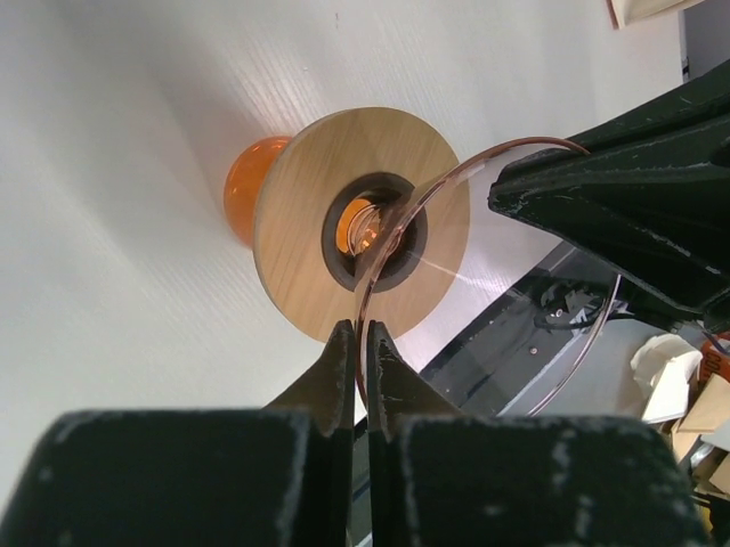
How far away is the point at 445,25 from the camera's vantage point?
36.4cm

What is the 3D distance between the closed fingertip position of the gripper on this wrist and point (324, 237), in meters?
0.076

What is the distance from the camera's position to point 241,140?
30.7 centimetres

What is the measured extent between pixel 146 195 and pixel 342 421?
0.269 metres

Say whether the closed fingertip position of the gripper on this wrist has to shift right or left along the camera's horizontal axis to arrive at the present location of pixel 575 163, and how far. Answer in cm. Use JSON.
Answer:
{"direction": "right", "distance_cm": 7.1}

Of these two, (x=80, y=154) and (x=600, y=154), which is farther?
(x=80, y=154)

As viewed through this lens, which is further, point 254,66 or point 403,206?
point 254,66

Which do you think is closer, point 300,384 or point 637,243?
point 300,384

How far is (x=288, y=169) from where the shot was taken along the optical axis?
0.196 meters

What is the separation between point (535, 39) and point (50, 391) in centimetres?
49.1

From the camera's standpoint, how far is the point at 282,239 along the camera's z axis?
7.99 inches

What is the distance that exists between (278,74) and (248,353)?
0.689 ft

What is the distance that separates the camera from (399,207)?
21.7cm

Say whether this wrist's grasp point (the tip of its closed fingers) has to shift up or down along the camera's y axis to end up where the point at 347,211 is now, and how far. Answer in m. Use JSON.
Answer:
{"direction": "up", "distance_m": 0.050}

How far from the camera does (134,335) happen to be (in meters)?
0.307

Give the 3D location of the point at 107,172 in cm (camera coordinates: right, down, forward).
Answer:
(-16.1, -6.5, 27.3)

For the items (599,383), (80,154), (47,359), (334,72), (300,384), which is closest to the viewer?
(300,384)

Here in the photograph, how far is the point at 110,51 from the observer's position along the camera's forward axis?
0.843 ft

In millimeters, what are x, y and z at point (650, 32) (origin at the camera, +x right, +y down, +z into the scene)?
(321, -279, 503)

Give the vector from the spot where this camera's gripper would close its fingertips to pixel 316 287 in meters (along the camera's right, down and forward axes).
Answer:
(-0.024, -0.013, 0.068)

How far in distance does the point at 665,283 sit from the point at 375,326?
0.104m

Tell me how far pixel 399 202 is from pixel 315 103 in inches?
5.85

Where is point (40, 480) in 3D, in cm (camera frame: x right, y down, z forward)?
(-2.4, 1.5, 3.2)

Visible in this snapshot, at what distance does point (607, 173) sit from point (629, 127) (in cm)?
1.6

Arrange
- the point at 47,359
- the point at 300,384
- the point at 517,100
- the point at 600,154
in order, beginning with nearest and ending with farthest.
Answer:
1. the point at 300,384
2. the point at 600,154
3. the point at 47,359
4. the point at 517,100

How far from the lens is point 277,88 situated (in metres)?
0.311

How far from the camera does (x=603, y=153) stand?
0.468 feet
